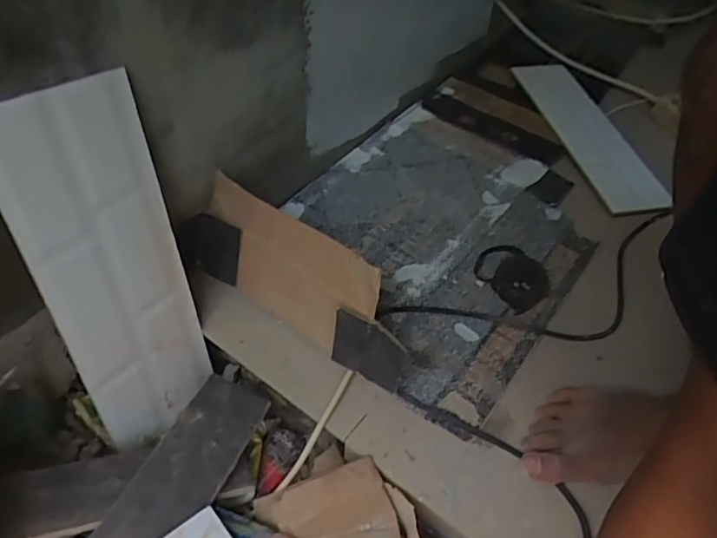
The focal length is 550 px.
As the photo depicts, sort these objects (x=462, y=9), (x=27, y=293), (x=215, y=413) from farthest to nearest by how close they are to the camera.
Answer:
(x=462, y=9) > (x=215, y=413) > (x=27, y=293)

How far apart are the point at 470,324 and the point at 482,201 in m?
0.23

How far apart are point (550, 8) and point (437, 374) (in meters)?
0.98

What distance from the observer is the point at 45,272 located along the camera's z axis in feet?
1.56

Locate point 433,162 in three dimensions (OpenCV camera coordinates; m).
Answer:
(0.120, -0.169, 0.883)

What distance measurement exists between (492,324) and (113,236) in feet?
1.45

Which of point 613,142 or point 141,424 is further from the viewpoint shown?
point 613,142

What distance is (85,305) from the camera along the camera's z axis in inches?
20.22

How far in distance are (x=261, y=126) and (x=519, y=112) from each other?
49.8cm

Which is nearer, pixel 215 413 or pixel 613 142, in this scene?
pixel 215 413

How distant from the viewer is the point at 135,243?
524 mm

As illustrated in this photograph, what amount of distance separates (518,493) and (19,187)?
518 millimetres

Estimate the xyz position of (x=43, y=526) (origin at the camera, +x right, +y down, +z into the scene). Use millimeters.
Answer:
(-276, 226, 487)

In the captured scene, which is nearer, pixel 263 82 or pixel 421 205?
pixel 263 82

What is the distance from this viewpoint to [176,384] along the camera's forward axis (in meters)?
0.64

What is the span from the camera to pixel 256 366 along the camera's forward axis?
622 mm

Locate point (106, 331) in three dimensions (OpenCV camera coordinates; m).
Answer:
(-0.247, 0.062, 0.544)

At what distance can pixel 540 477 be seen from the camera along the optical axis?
0.55 m

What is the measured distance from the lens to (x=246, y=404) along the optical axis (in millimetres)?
601

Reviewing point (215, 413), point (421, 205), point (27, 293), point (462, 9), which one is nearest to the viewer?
point (27, 293)

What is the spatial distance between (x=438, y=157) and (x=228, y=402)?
0.51m

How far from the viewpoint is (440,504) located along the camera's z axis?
54.1 centimetres

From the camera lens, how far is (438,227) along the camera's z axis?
79.3 centimetres
